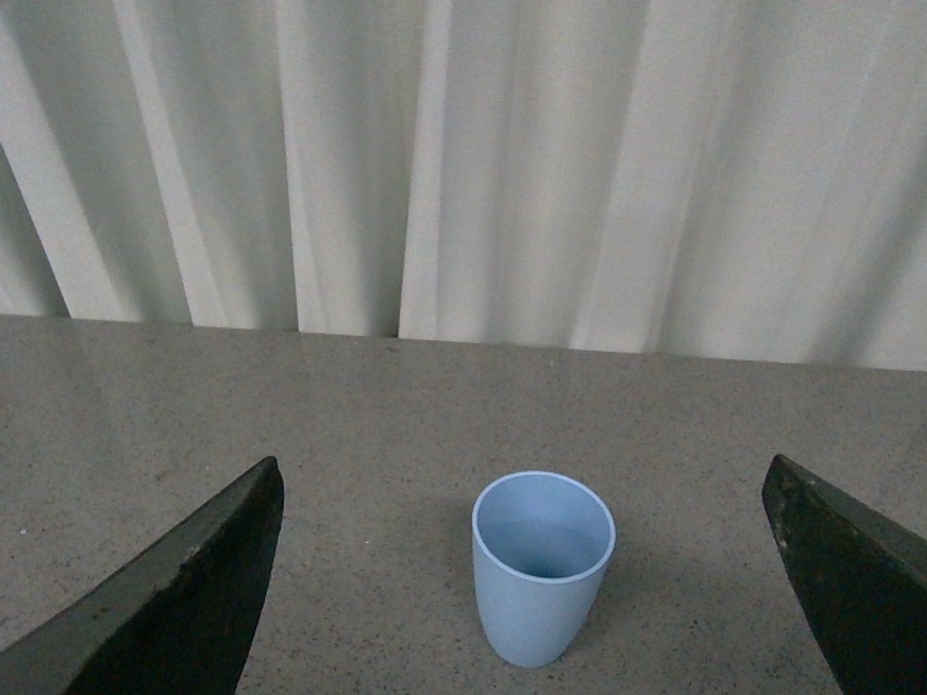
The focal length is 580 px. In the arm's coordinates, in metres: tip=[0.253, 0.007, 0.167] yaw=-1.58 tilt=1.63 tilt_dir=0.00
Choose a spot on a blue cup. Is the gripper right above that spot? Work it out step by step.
Blue cup: at (545, 536)
Spot straight below the gripper: below the picture
Offset right in the picture ~ 0.050 m
Offset up in the picture ~ 0.201 m
Picture right, in the arm's axes = (cos(yaw), sin(yaw)) = (cos(-1.58), sin(-1.58)) = (-0.009, -1.000)
Picture up, in the arm's axes = (-sin(yaw), cos(yaw)) = (1.000, -0.009)
Move = offset right * picture right + offset up * picture up = 0.050 * (-0.009, -1.000) + 0.201 * (1.000, -0.009) = (0.201, -0.052) m
New position = tip + move = (0.253, 0.007) + (0.201, -0.052) = (0.454, -0.045) m
Length of the move = sqrt(0.201**2 + (-0.052)**2) = 0.208 m
Lined up (within 0.02 m)? 0.208 >= 0.02, so no
